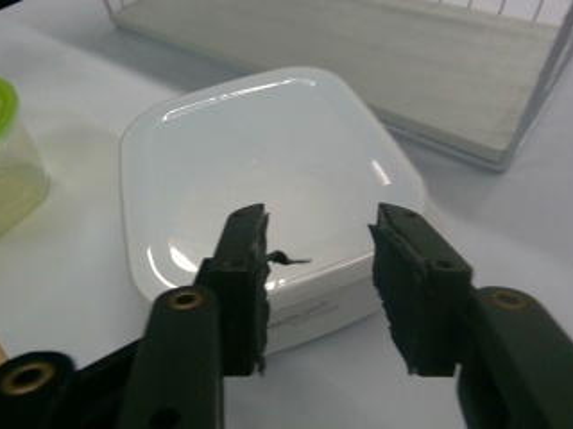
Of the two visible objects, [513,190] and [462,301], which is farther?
[513,190]

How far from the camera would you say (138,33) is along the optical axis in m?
0.389

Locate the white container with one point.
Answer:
[267,168]

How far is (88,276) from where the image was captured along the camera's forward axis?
21.9 cm

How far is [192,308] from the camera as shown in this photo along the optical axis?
6.7cm

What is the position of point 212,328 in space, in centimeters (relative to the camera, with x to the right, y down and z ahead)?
(-1.2, 1.8, 6.2)

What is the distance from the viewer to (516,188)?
22.0 cm

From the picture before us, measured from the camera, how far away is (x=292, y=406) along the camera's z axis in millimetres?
165

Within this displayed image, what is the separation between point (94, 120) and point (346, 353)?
0.262 m

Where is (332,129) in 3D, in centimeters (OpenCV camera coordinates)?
(2.1, -3.8, 17.5)

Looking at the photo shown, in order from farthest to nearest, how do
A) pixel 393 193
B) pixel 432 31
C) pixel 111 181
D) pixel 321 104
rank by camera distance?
pixel 432 31 > pixel 111 181 > pixel 321 104 > pixel 393 193

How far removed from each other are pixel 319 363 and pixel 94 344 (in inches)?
4.44

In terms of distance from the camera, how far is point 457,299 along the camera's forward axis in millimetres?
73

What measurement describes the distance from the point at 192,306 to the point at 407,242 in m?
0.047

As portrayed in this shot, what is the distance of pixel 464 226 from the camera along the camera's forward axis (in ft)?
0.687

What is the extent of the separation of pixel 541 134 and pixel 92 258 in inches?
11.21

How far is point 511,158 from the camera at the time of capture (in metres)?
0.219

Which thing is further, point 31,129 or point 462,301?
point 31,129
